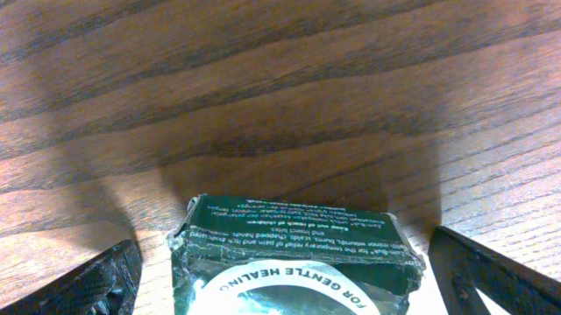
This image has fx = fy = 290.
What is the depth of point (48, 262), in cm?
10.1
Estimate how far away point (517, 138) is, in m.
0.084
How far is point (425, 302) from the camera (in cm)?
10.6
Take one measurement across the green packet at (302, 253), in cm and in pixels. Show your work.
Actual size ~ 6.2 cm
Edges: (172, 254), (415, 253)
Size in pixels = sqrt((415 - 172)**2 + (254 - 253)**2) = 243 px
